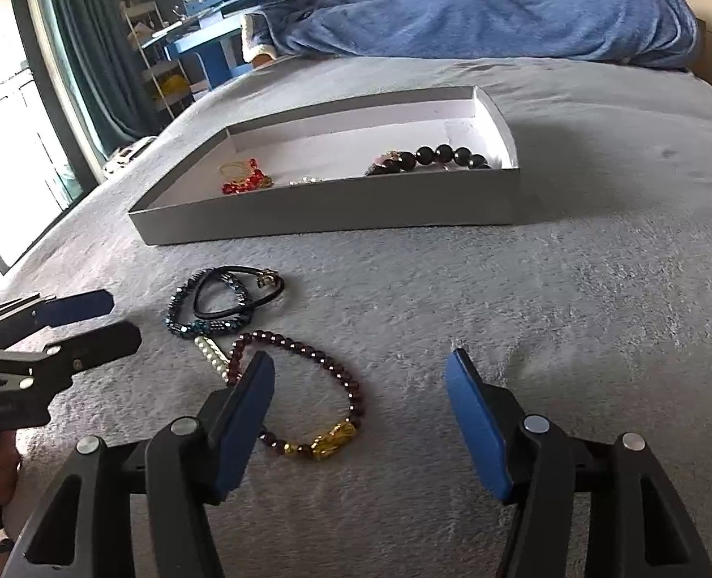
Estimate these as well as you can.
Estimate how far from the lens the spot at 412,324 is.
(A) 15 cm
(B) 31 cm
(C) 22 cm
Answer: A
Distance of the spot at 295,135 from the lens?
(A) 36 cm
(B) 18 cm
Answer: A
From where the camera stands, is the spot at 102,329 or the spot at 157,350 closer?
(A) the spot at 157,350
(B) the spot at 102,329
Answer: B
